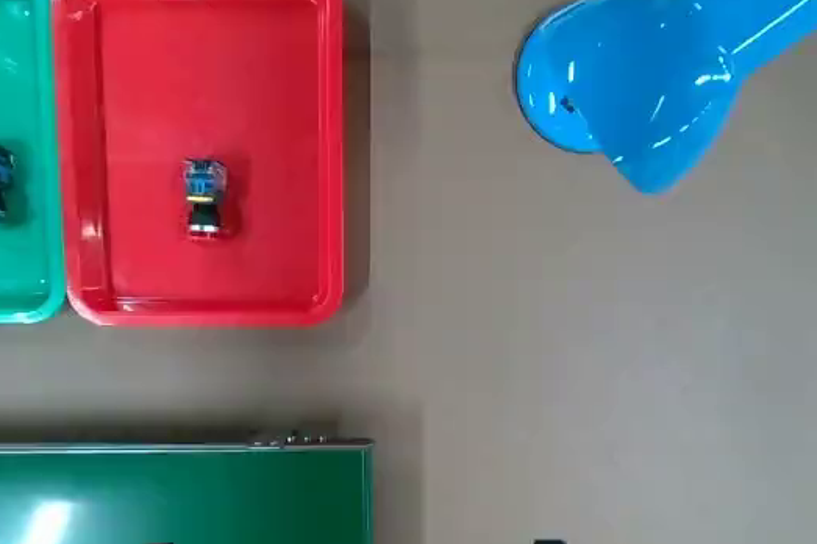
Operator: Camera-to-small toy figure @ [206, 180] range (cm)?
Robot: 55.1
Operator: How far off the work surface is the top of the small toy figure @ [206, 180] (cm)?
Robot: 3.8
